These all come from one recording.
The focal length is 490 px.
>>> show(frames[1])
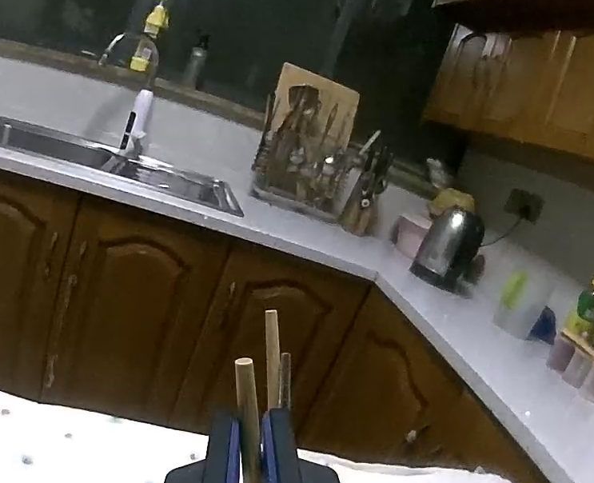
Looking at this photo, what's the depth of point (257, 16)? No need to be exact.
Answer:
1.6 m
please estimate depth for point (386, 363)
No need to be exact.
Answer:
1.1 m
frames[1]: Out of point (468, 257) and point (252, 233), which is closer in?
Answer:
point (252, 233)
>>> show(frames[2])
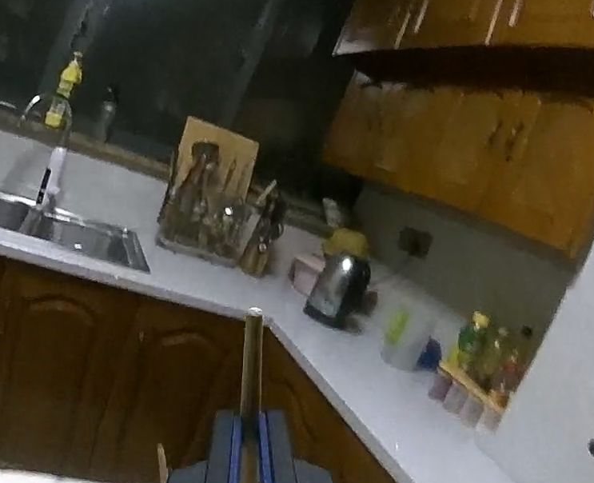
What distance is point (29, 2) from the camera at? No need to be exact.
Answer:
1.5 m
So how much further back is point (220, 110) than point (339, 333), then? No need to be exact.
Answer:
0.4 m
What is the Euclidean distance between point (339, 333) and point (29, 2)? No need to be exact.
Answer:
1.6 m
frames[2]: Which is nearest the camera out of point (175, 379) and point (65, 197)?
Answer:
point (175, 379)
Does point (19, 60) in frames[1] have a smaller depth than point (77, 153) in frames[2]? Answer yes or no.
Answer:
yes
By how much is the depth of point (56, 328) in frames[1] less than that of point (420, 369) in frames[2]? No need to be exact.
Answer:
0.4 m
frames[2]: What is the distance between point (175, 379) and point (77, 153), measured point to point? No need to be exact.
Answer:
0.8 m
